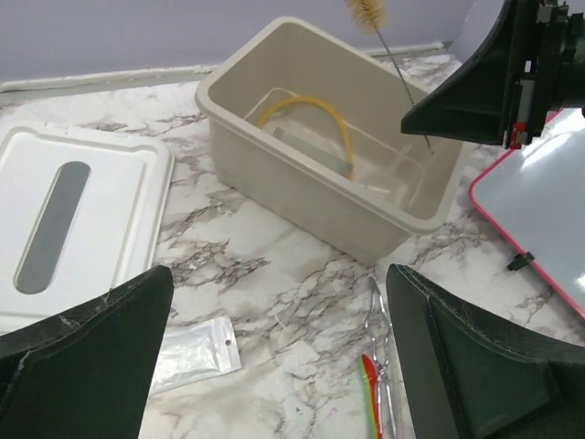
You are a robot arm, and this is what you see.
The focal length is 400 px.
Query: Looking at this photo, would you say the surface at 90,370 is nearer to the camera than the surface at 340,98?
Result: Yep
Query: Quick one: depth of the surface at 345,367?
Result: 44.1cm
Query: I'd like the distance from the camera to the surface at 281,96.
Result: 59.1cm
